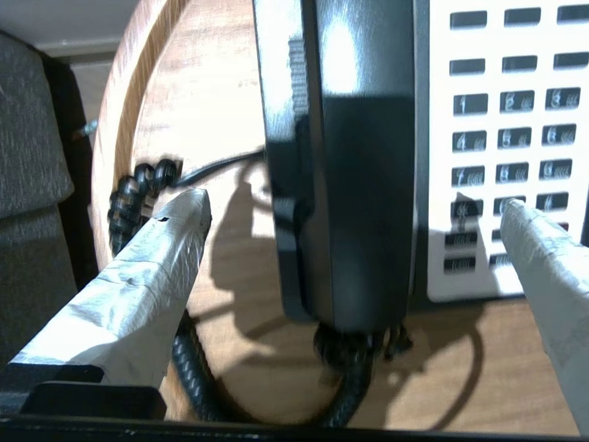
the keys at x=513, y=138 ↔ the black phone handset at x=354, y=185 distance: 8.1 centimeters
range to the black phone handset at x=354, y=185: 13.2 centimeters
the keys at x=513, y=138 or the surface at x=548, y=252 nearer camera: The surface at x=548, y=252
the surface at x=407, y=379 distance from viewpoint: 22.4 centimeters
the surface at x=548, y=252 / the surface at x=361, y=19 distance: 8.2 centimeters
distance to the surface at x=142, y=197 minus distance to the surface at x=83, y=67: -56.3 centimeters
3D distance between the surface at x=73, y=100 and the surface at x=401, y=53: 79.8 centimeters
